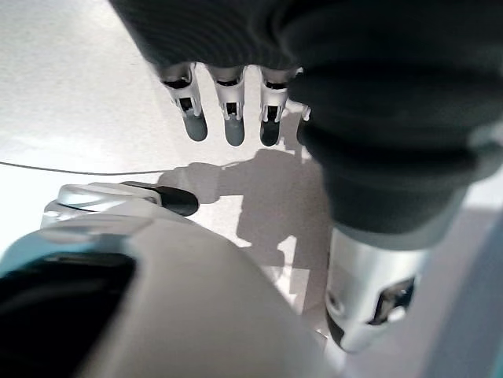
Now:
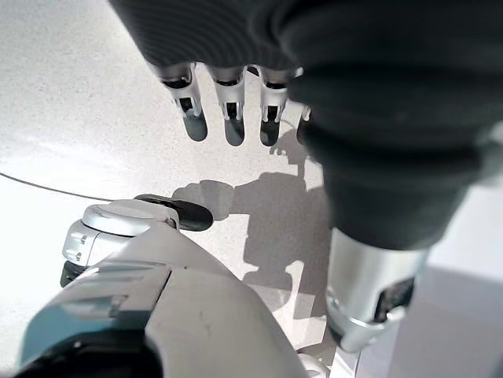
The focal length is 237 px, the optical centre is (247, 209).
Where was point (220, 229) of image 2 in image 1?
[208, 212]
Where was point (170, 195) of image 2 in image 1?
[153, 181]
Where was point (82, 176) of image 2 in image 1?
[58, 167]
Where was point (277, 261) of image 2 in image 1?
[269, 239]
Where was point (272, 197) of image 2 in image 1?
[258, 175]
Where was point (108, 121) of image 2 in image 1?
[79, 108]
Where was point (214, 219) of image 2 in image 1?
[202, 202]
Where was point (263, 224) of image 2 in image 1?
[252, 204]
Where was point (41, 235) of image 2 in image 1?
[24, 231]
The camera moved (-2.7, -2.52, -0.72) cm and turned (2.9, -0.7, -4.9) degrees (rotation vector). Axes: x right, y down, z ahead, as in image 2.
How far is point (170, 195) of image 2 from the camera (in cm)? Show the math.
In image 1: (153, 181)
Lens distortion: small
Corrected for the turn = (153, 181) rotated by (-2.9, 0.7, 4.9) degrees = (159, 185)
Shift in x = 159 − 170 = -11 px
Pixels from centre = 159 − 247 = -88 px
Depth = (focal length × move right − pixels from centre × move ahead) / shift = (237 × (-2.7) − (-88) × (-0.72)) / (-11) = (-639.9 − 63.36) / (-11) = -703.26 / (-11) = 63.9 cm
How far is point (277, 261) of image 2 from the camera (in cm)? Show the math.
In image 1: (269, 239)
Lens distortion: small
Corrected for the turn = (269, 239) rotated by (-2.9, 0.7, 4.9) degrees = (269, 253)
Shift in x = 269 − 277 = -8 px, too small to triangulate
Depth by eye ≈ 74.1 cm
